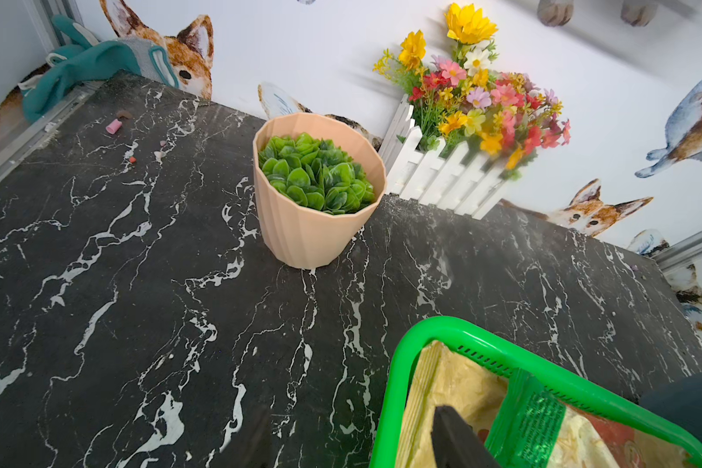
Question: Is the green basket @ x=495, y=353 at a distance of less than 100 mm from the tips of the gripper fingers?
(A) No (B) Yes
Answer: A

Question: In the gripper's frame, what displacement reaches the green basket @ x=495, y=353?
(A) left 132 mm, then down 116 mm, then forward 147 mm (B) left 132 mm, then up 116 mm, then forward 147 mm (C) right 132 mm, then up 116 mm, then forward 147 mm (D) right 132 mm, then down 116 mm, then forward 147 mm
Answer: D

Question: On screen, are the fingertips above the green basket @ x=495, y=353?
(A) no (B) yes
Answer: A

